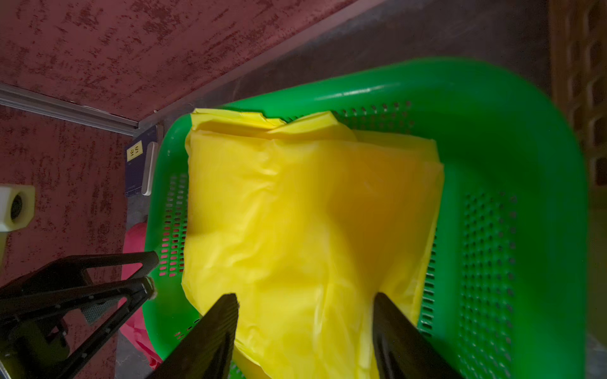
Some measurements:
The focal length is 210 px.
[request] The raincoat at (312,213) — how far ahead of the fingertips along the approach axis?
[reply] 6.9cm
[request] The basket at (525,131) — how far ahead of the fingertips along the approach axis?
[reply] 3.4cm
[request] Determine the lateral and vertical displacement of the end effector required to align it with the raincoat in the gripper frame.
[reply] 0.8cm right, 0.2cm up
